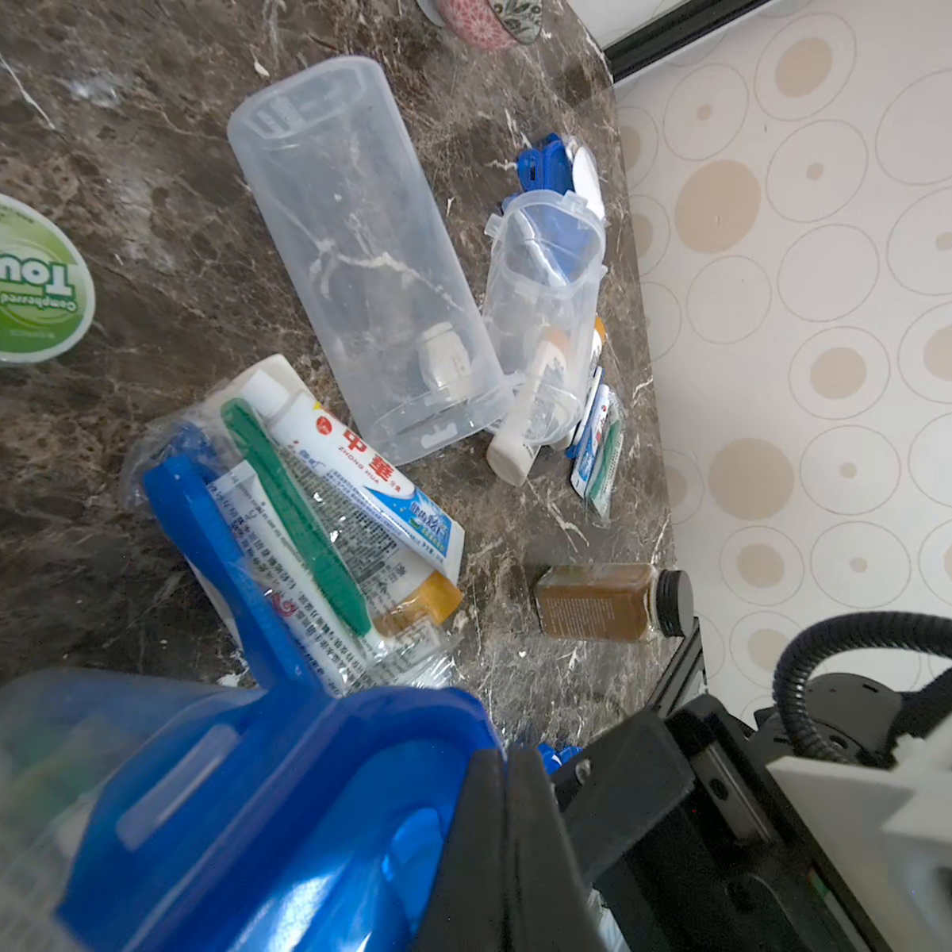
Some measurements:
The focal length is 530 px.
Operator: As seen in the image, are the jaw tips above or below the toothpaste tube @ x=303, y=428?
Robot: The jaw tips appear below the toothpaste tube @ x=303, y=428 in the image.
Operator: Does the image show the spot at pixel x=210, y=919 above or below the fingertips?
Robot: The spot at pixel x=210, y=919 appears below the fingertips in the image.
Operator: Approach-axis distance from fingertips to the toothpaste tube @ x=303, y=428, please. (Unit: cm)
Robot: I'd say 10.8cm.
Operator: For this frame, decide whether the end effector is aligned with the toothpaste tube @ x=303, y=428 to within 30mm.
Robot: no
